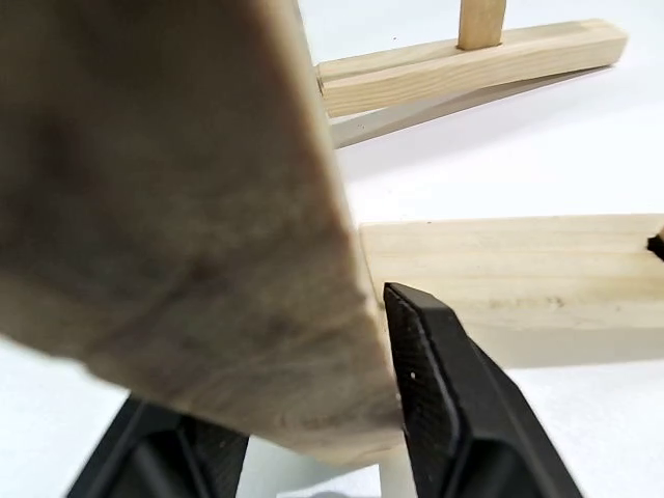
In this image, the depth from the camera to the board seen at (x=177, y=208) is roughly 4.0cm.
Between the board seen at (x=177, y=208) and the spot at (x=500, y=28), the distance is 26.6cm.
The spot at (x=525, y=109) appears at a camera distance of 20.0cm.
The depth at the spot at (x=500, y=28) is 21.1cm.
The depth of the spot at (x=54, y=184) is 3.5cm.
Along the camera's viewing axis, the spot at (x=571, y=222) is 13.0cm out.
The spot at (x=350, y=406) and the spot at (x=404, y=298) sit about 2.7cm from each other.
